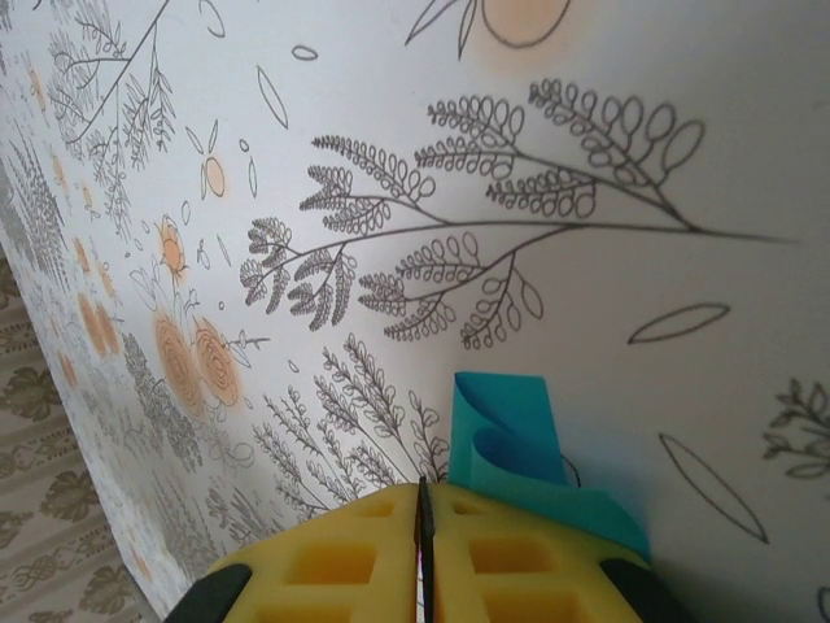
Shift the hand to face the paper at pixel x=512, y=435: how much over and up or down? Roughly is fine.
0 in to the right, then 1 in up

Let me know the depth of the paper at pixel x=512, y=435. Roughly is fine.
3 in

